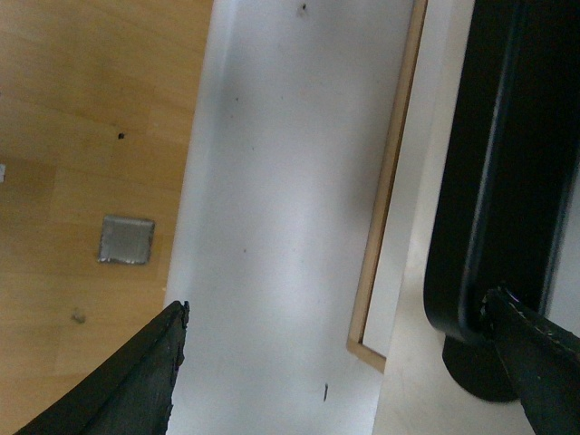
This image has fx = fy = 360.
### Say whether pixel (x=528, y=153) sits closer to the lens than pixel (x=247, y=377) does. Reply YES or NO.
YES

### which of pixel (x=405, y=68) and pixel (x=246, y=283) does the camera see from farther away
pixel (x=405, y=68)

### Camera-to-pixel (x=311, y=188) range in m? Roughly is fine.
0.28

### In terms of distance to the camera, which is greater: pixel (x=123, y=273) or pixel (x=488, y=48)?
pixel (x=123, y=273)

